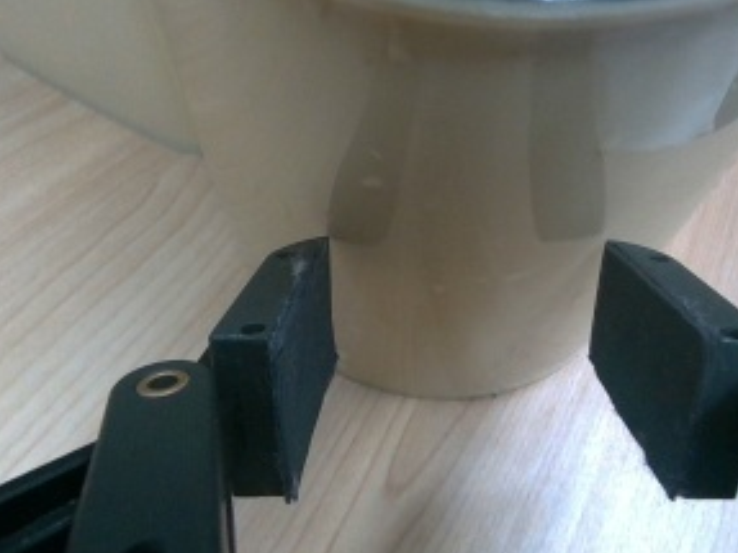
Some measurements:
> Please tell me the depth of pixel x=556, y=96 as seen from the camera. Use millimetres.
79
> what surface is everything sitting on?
light wood-grain surface
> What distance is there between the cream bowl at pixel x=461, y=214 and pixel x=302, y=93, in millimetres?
35
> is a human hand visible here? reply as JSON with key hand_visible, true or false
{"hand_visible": false}
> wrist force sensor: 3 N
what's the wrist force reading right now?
The wrist force sensor reads 3 N.
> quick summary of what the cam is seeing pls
Two black gripper fingers are open in front of a glossy cream cup or bowl on light wood grain, with another cream object behind it on the left.
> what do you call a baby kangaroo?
a joey
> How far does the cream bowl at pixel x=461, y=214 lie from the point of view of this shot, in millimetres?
101
